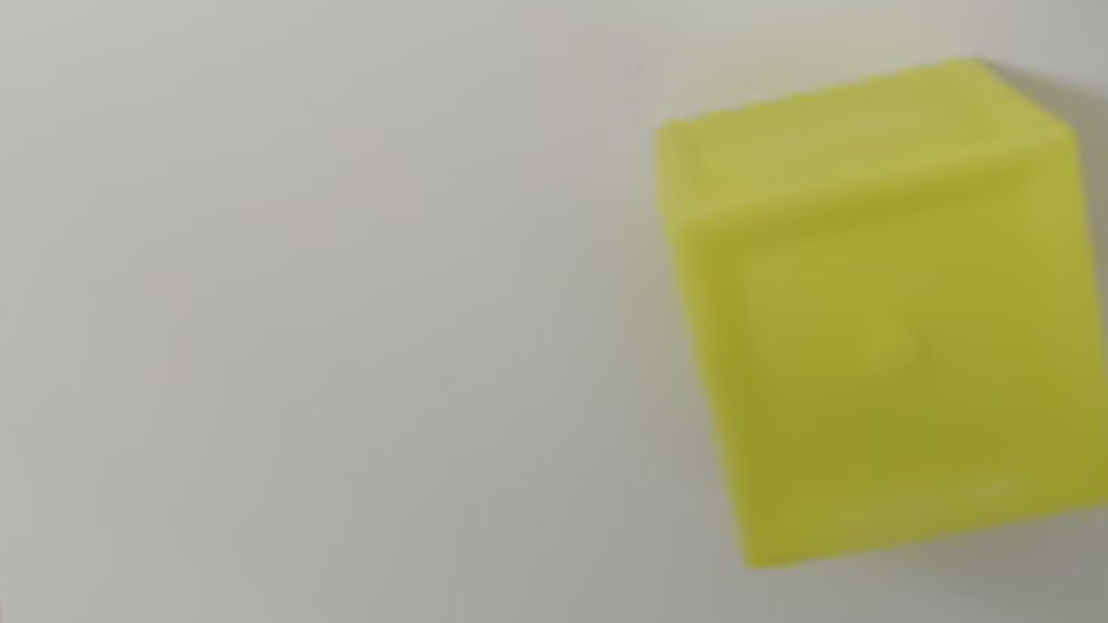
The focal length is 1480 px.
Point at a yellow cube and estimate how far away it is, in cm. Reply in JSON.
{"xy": [881, 247], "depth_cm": 20.2}
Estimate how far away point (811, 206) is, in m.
0.200
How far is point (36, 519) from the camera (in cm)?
26.7
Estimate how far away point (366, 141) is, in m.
0.247
